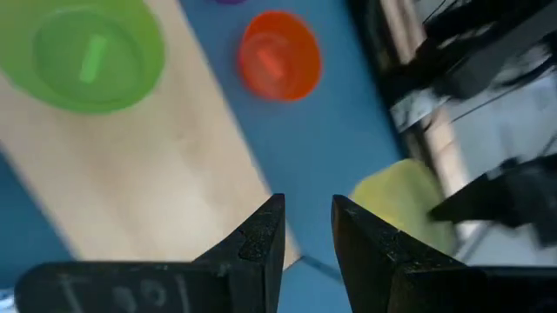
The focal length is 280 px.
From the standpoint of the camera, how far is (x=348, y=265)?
84 millimetres

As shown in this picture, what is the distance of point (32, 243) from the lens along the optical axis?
264 millimetres

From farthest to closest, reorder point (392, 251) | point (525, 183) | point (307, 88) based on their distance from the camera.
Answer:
point (307, 88) > point (525, 183) > point (392, 251)

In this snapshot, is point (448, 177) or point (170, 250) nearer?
point (170, 250)

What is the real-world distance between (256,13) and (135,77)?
203 mm

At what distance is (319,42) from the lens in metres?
0.46

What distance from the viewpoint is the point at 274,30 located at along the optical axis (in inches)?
15.72

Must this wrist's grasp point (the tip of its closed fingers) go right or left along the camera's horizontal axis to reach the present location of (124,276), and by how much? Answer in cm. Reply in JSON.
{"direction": "left", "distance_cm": 3.0}

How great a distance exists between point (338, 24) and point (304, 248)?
377 millimetres

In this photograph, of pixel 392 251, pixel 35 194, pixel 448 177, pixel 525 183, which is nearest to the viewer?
pixel 392 251

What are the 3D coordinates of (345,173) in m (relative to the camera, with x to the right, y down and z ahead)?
(0.109, 0.027, 0.482)

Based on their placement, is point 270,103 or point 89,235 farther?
point 270,103

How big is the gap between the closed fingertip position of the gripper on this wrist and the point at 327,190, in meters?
0.36

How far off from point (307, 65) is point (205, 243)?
0.931ft

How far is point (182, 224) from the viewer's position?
1.011 feet

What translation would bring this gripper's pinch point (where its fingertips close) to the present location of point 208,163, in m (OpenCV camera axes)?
(-0.095, -0.013, 0.216)

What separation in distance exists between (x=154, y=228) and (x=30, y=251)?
11.0 cm

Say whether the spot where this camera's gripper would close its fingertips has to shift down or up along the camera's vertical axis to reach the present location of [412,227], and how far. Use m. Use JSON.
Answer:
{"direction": "down", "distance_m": 0.055}

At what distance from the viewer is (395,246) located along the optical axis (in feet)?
0.21

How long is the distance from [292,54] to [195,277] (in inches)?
16.69

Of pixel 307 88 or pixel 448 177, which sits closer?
pixel 307 88

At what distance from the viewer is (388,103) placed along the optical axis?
0.55 metres

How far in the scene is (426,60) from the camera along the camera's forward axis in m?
0.45

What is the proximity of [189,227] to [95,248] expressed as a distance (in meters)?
0.09

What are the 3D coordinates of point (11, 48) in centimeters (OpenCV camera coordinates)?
(-21.1, -8.6, 21.8)

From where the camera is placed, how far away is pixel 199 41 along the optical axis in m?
0.35

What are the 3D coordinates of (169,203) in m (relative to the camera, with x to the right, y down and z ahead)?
(-0.121, 0.049, 0.302)
